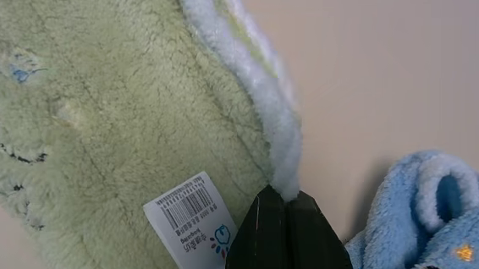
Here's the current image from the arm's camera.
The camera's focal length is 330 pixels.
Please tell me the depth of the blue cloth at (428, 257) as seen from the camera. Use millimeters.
122mm
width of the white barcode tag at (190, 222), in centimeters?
2.6cm
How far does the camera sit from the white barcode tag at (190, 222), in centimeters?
12.5cm
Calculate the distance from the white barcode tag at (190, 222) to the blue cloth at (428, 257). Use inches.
3.5in
